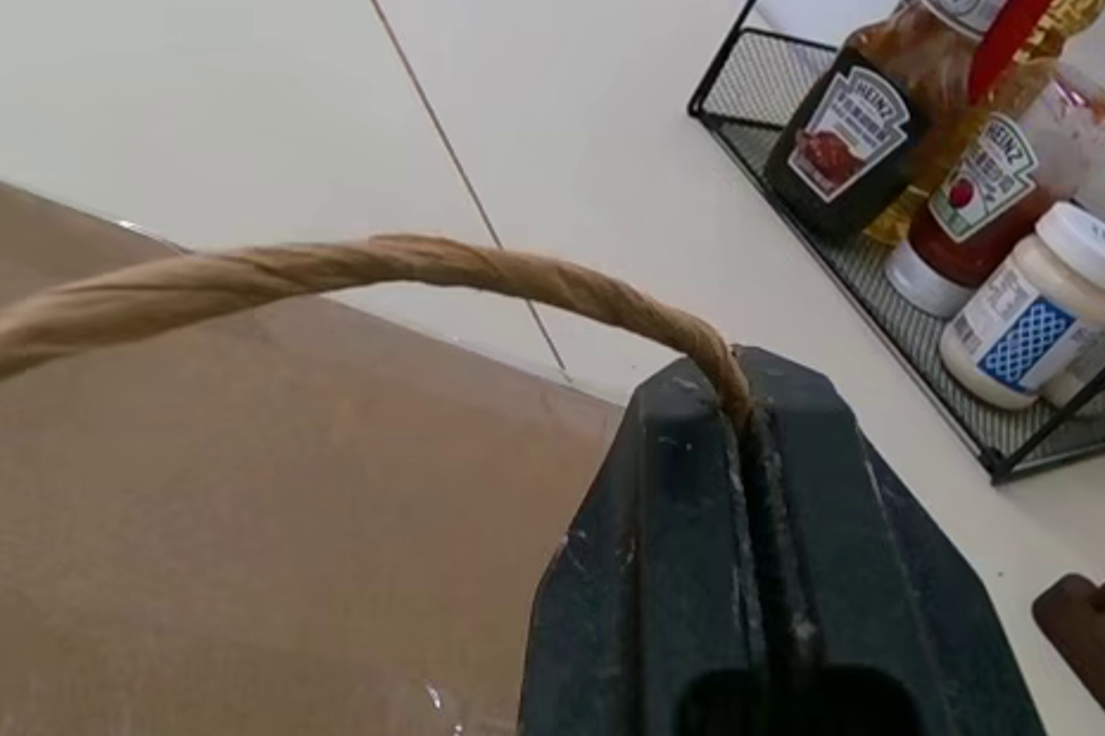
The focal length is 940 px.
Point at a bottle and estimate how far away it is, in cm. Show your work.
Pixel: (885, 108)
Edge pixels: (862, 29), (966, 108)
Span in the image = √((966 - 862)² + (108 - 29)²) = 131 px
Physical span ≈ 6.8 cm
Distance from the camera = focal length · physical span / span in the image = 940 · 6.8 / 131 = 48.8 cm
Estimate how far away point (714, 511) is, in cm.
6.8
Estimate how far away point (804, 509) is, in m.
0.067
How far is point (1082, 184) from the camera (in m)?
0.471
